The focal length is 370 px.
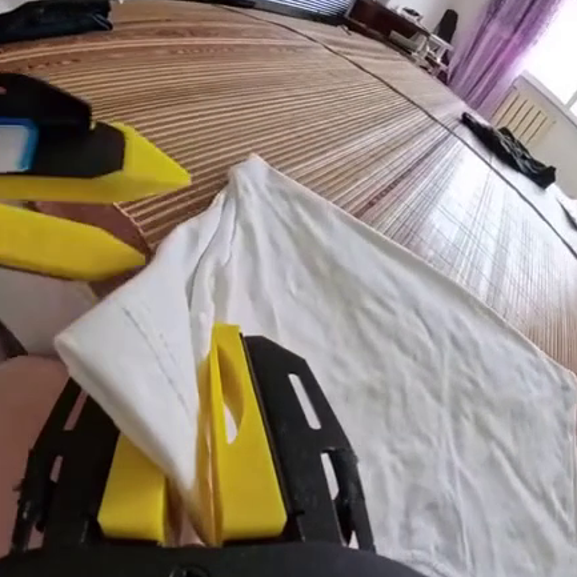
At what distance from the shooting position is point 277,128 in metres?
0.638

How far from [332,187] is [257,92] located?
28.9cm

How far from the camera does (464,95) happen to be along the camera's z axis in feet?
13.377

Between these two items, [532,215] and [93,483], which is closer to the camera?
[93,483]

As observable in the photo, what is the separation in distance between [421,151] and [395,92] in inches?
16.82

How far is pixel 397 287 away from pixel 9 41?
2.484 feet

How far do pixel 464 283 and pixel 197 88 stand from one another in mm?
562

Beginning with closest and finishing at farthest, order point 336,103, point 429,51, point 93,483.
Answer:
point 93,483
point 336,103
point 429,51

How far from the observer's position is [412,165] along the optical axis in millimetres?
819

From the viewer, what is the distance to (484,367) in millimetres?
456

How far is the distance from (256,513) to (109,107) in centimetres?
55.4

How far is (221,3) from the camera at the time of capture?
1399mm

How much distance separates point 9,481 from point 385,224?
1.896 ft

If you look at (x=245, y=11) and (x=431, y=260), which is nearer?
(x=431, y=260)

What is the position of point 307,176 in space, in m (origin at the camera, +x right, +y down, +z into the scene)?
(0.033, -0.172, 0.573)

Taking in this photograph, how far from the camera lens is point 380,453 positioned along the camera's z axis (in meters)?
0.312

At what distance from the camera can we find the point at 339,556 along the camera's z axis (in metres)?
0.051

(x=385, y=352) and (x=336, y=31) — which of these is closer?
(x=385, y=352)

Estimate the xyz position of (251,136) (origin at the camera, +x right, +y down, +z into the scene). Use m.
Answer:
(-0.052, -0.242, 0.573)

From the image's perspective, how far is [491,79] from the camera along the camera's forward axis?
150.66 inches

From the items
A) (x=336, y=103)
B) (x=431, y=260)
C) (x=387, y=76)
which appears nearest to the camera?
(x=431, y=260)

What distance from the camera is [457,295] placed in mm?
514

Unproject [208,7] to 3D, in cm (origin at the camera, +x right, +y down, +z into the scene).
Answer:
(-25.3, -109.4, 120.4)
